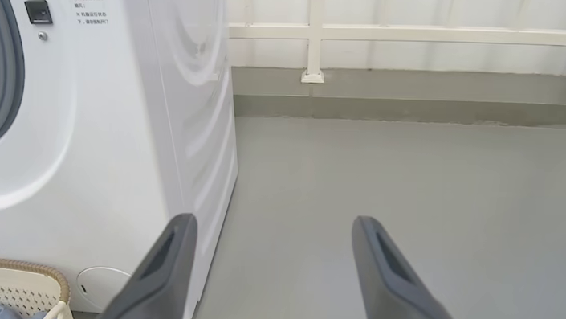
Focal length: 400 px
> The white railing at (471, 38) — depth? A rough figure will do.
117 cm
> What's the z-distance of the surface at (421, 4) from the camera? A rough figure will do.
117 cm
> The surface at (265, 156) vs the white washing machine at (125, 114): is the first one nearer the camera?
no
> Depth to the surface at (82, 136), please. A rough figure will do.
41 cm
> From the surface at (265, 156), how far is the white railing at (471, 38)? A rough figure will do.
69 cm
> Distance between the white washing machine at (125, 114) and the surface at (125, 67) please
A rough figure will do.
5 cm
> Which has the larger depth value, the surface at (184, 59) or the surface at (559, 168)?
the surface at (559, 168)
